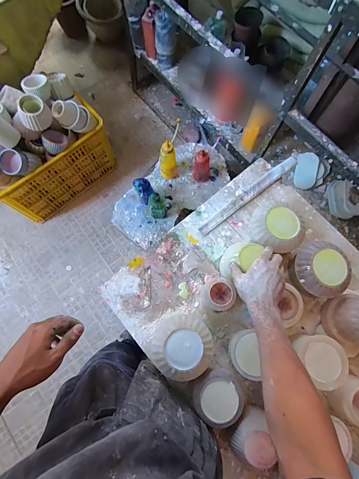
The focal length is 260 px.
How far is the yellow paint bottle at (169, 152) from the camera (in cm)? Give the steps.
Edge pixels: (177, 118), (175, 177)
Physical span ≈ 23.3 cm
Span in the image = √((177 − 175)² + (177 − 118)²) = 59 px
Depth = focal length × physical span / span in the image = 260 × 23.3 / 59 = 102.7 cm
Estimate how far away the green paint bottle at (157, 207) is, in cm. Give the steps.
Edge pixels: (154, 192), (158, 219)
Physical span ≈ 10.8 cm
Span in the image = √((158 − 154)² + (219 − 192)²) = 27 px
Depth = focal length × physical span / span in the image = 260 × 10.8 / 27 = 104.0 cm
